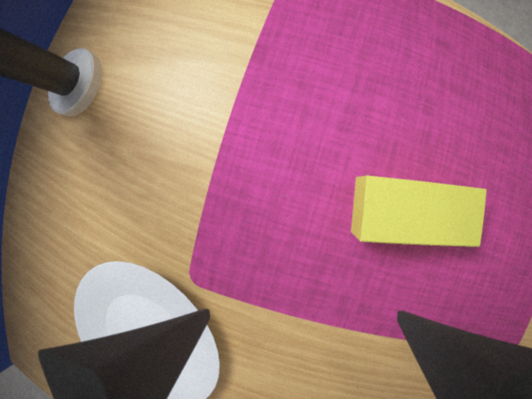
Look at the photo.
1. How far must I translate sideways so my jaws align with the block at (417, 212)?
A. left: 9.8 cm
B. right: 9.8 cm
B.
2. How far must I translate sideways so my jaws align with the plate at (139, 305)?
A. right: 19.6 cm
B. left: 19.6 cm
B.
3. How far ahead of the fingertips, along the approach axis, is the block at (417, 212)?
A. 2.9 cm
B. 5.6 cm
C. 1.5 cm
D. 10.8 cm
D.
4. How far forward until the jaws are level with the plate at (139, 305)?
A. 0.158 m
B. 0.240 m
A.
